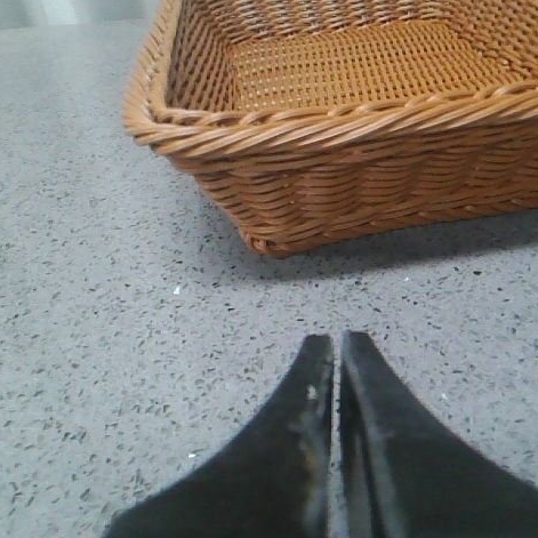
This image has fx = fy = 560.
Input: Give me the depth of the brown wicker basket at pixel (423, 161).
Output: 7.6 inches
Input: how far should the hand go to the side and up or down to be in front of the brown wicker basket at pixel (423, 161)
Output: right: 1.3 inches, up: 1.2 inches
